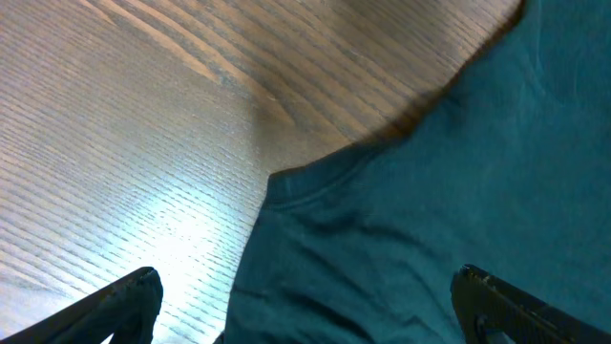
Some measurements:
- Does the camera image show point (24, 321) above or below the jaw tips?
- Below
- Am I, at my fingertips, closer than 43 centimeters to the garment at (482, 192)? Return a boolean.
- True
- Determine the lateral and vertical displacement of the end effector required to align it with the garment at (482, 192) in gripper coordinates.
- Right by 14.5 centimeters, down by 5.5 centimeters
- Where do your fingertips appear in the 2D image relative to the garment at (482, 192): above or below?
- Below
